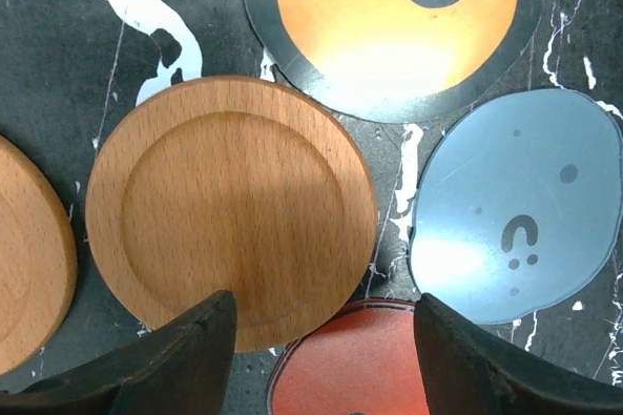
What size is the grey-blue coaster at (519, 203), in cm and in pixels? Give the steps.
Actual size ≈ 8.5 cm
Edge pixels: (506, 321), (532, 92)
Apparent size = sqrt((532 - 506)^2 + (321 - 92)^2) = 230 px
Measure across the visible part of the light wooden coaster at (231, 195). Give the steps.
Actual size ≈ 8.8 cm
Edge pixels: (93, 172), (371, 249)
Apparent size = sqrt((371 - 93)^2 + (249 - 172)^2) = 288 px
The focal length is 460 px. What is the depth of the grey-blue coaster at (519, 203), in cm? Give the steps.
Distance = focal length * actual size / apparent size = 460 * 8.5 / 230 = 17.0 cm
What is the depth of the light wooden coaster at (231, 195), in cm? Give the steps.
Distance = focal length * actual size / apparent size = 460 * 8.8 / 288 = 14.1 cm
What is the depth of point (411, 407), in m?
0.18
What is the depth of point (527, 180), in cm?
16.1
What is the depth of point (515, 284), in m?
0.17
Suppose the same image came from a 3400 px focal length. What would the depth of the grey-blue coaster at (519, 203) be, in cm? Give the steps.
Distance = focal length * actual size / apparent size = 3400 * 8.5 / 230 = 125.7 cm
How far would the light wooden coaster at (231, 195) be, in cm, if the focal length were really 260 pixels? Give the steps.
Distance = focal length * actual size / apparent size = 260 * 8.8 / 288 = 7.9 cm
